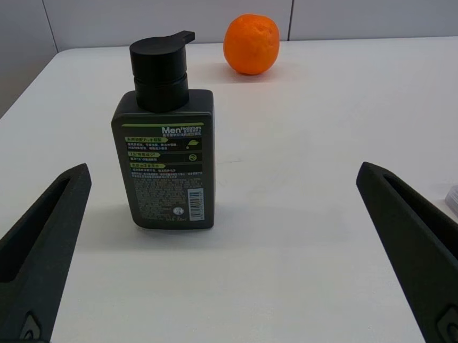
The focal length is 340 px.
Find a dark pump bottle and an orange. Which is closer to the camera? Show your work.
Dark pump bottle: pixel (163, 118), depth ≈ 20.7 cm
Orange: pixel (253, 38), depth ≈ 43.4 cm
Compare the depths: 20.7 < 43.4
Closer: dark pump bottle
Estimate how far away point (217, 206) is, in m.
0.292
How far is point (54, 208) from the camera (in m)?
0.094
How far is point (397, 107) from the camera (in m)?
0.405
